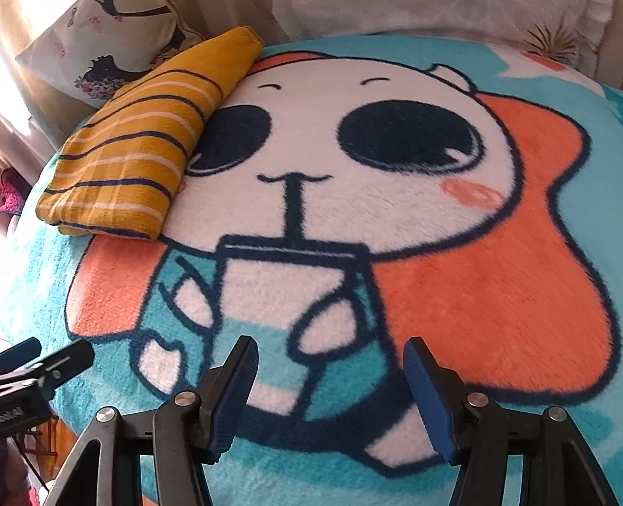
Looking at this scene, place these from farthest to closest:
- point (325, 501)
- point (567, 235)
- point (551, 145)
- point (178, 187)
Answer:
point (178, 187)
point (551, 145)
point (567, 235)
point (325, 501)

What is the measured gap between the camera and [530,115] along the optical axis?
17.6cm

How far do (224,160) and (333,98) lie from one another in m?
0.111

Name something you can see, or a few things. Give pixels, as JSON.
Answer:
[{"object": "printed cushion", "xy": [113, 29]}]

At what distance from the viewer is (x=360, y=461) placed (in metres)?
0.109

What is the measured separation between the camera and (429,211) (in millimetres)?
160

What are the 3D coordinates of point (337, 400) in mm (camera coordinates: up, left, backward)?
(-71, -12, -126)

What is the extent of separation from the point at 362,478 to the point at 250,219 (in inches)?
6.56

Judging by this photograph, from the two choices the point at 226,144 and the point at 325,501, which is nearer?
the point at 325,501

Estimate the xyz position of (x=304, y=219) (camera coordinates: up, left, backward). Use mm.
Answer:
(21, 5, -179)

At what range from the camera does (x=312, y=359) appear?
0.453 feet

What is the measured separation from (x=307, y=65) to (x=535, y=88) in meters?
0.249

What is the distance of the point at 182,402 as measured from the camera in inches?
2.79

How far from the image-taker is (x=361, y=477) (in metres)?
0.104

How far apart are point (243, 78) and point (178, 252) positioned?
0.241 meters

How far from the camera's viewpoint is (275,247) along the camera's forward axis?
175mm

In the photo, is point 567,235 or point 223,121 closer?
point 567,235

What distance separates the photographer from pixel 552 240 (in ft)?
0.425
